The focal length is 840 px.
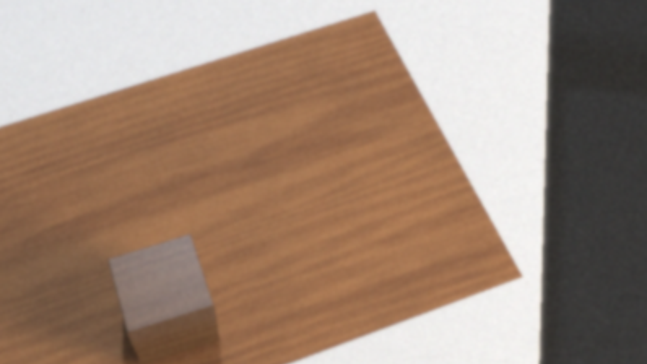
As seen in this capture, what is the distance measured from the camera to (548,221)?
1.25 metres

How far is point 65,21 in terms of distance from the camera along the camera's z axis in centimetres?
55.9

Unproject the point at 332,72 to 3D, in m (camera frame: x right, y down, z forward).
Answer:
(0.006, -0.071, 0.552)

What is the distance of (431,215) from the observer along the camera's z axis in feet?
1.67

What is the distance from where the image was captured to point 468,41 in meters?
0.57

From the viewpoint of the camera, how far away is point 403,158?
52.6 centimetres

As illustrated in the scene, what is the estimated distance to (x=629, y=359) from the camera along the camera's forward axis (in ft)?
3.81

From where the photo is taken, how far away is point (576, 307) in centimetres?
119.0

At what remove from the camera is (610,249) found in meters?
1.24

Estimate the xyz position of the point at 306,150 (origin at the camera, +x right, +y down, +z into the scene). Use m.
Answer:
(-0.011, -0.020, 0.524)

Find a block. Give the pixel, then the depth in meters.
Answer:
[165,299], 0.412 meters
